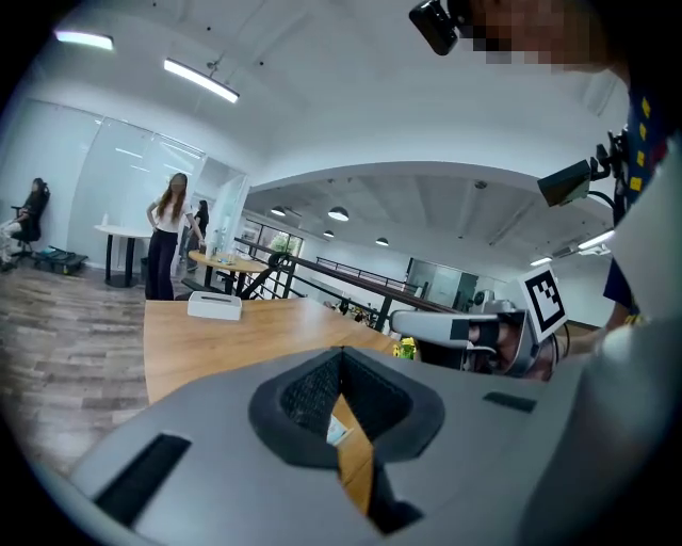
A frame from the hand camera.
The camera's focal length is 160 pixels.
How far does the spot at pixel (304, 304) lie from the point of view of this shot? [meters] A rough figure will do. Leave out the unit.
1.0
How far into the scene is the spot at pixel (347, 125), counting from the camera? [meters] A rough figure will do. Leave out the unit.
1.7
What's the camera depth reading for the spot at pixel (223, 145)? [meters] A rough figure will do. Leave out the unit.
2.1
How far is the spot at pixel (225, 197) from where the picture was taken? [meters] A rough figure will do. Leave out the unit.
2.6
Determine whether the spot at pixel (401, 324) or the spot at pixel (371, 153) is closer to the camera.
spot at pixel (401, 324)
